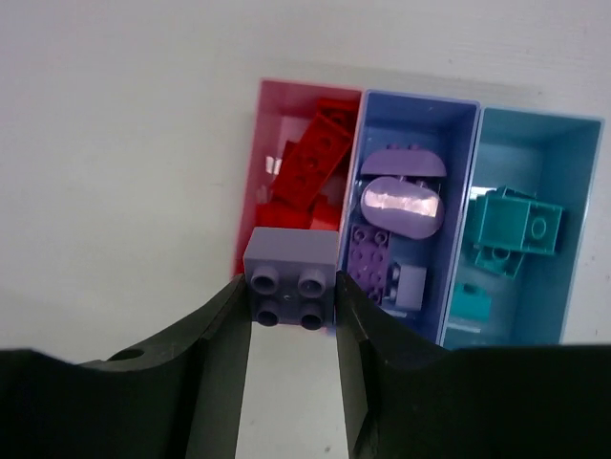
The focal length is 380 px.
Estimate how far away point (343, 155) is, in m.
0.268
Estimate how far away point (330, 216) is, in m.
0.269
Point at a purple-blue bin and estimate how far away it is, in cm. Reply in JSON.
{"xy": [397, 120], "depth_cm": 29.9}
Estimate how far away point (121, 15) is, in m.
0.353
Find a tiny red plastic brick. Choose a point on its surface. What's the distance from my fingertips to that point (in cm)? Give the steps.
Where the fingertips would meet: pixel (294, 281), depth ≈ 14.9 cm
Tiny red plastic brick: pixel (326, 142), depth ≈ 27.0 cm
Ahead = object depth − fingertip depth = 27.0 − 14.9 = 12.1 cm
Right of the fingertips ≈ 1.9 cm
Down from the fingertips ≈ -8.3 cm
Distance = √(ahead² + right² + down²) = √(12.1² + 1.9² + (-8.3)²) = 14.8 cm
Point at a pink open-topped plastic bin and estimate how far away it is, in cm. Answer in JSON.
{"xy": [287, 102], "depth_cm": 29.7}
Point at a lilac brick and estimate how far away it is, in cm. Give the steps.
Pixel: (289, 263)
Edges: (287, 323), (292, 229)
Apparent size = √((292 − 287)² + (323 − 229)²) = 94 px
Physical size ≈ 3.5 cm
Distance = focal length × physical size / apparent size = 380 × 3.5 / 94 = 14.1 cm
